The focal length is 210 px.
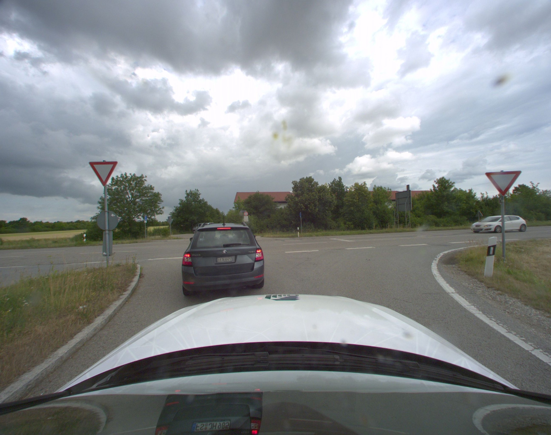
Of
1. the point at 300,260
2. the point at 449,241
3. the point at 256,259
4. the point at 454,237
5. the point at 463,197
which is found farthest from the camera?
the point at 463,197

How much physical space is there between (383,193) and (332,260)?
116ft

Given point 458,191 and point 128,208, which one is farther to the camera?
point 458,191

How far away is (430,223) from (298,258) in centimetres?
3312

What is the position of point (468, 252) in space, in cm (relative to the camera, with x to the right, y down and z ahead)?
(616, 118, 672)

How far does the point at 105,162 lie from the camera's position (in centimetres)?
621

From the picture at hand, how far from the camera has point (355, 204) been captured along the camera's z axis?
3205 cm

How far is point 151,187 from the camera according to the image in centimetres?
2796

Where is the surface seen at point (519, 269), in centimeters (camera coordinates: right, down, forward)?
(640, 139, 550)

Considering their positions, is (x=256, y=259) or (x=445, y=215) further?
(x=445, y=215)

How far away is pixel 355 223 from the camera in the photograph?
3016cm

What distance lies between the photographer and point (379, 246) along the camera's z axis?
1067 centimetres

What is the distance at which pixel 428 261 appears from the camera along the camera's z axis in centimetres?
681

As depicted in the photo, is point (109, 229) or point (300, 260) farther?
point (109, 229)

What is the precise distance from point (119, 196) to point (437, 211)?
4849 centimetres

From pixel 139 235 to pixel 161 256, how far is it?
20.5 m

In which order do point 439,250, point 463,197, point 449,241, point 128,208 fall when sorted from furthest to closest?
point 463,197
point 128,208
point 449,241
point 439,250

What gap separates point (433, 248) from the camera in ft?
30.6

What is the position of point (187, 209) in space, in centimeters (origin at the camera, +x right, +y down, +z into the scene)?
(-1883, -138, 4213)

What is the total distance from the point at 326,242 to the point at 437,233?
12.6 meters

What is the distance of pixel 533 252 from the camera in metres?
7.56

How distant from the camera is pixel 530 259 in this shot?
6.65 metres

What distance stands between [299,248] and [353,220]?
24.2m
